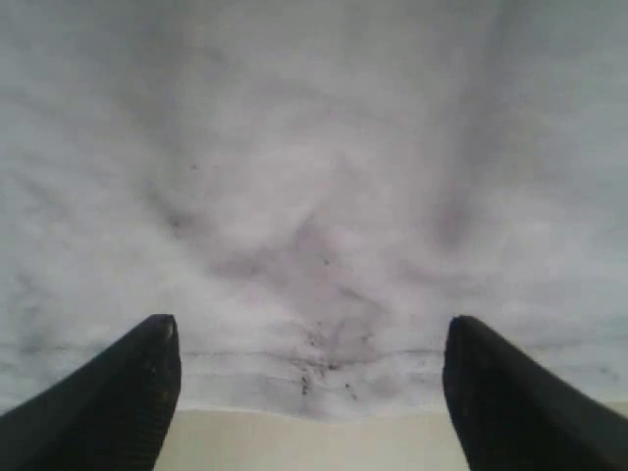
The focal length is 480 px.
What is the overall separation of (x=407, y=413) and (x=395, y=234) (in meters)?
0.061

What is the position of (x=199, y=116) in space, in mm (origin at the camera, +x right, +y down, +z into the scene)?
(-33, -29, 141)

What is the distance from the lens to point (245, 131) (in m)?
0.141

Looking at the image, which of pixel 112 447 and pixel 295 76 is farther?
pixel 295 76

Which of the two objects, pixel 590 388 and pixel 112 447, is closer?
pixel 112 447

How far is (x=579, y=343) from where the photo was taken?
0.146 metres

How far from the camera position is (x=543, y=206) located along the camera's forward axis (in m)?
0.136

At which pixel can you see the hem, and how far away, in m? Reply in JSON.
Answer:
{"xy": [314, 378], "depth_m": 0.158}

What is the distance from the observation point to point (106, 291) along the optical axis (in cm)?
15.8

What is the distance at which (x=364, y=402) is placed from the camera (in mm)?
159

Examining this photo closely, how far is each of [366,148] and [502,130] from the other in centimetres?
3.7

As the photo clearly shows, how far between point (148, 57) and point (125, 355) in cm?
8.4

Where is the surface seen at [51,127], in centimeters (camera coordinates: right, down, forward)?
(-7.8, -2.7, 14.6)

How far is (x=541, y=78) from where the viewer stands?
0.127 meters

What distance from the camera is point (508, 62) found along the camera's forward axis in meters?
0.127

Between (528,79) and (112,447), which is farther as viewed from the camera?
(528,79)

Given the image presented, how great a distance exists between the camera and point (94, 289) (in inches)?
6.24

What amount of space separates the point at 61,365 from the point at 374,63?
143mm
